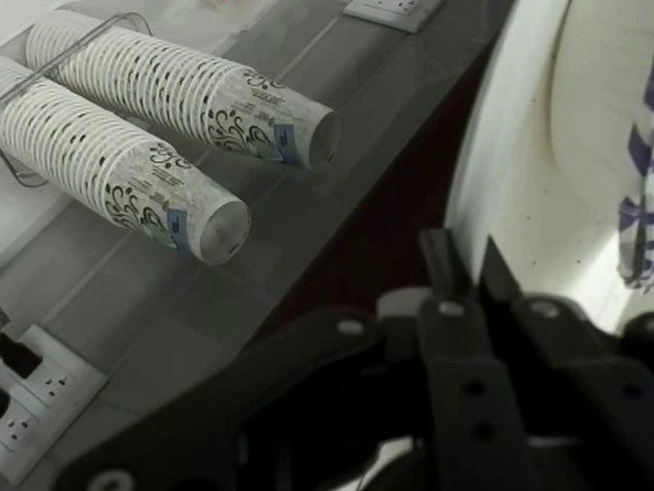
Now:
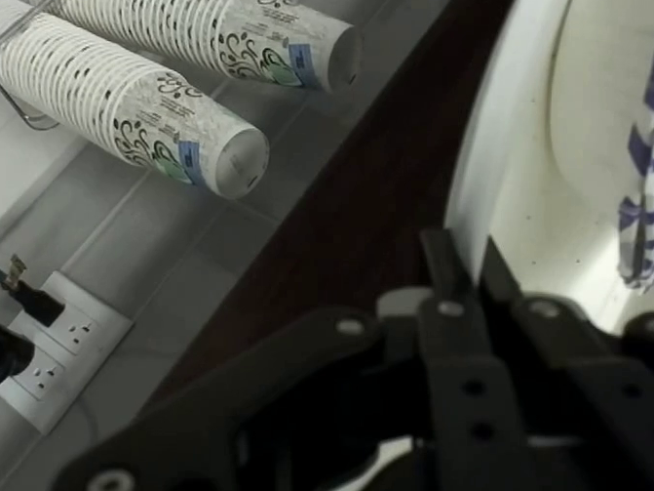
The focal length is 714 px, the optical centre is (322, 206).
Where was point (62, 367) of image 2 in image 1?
[36, 419]
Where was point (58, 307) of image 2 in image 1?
[36, 360]
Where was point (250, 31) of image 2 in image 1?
[239, 109]
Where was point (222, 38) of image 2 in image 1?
[212, 113]
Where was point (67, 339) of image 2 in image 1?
[43, 391]
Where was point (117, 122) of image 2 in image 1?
[109, 187]
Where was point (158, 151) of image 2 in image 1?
[147, 217]
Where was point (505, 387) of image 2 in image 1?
on the gripper
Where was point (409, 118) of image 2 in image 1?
[388, 220]
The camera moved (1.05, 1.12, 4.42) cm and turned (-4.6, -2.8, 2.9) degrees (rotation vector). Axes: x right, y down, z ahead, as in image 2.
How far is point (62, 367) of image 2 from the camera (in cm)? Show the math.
Same point in image 1: (36, 419)
Lens distortion: small
With the camera's turn undone = (36, 419) rotated by (4.6, 2.8, -2.9) degrees = (90, 367)
Parallax in x = 90 - 62 = 28 px
Pixels from centre = 90 - 322 = -232 px
Depth = (focal length × move right - pixels from centre × move ahead) / parallax = (714 × 1.05 - (-232) × 4.42) / 28 = (749.7 - (-1025.44)) / 28 = 1775.14 / 28 = 63.4 cm
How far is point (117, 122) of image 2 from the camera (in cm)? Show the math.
Same point in image 1: (109, 187)
Lens distortion: small
With the camera's turn undone = (109, 187) rotated by (4.6, 2.8, -2.9) degrees = (143, 140)
Parallax in x = 143 - 117 = 26 px
Pixels from centre = 143 - 322 = -179 px
Depth = (focal length × move right - pixels from centre × move ahead) / parallax = (714 × 1.05 - (-179) × 4.42) / 26 = (749.7 - (-791.18)) / 26 = 1540.88 / 26 = 59.3 cm
